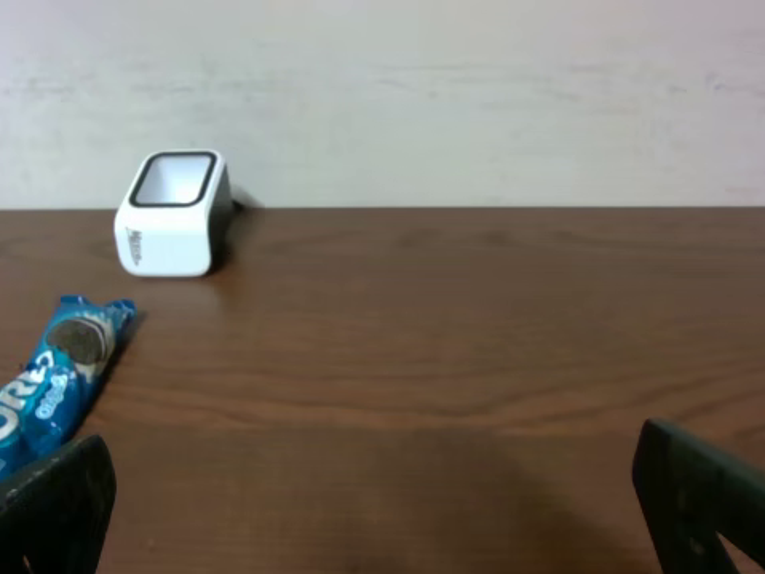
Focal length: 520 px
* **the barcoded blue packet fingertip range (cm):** 28.8
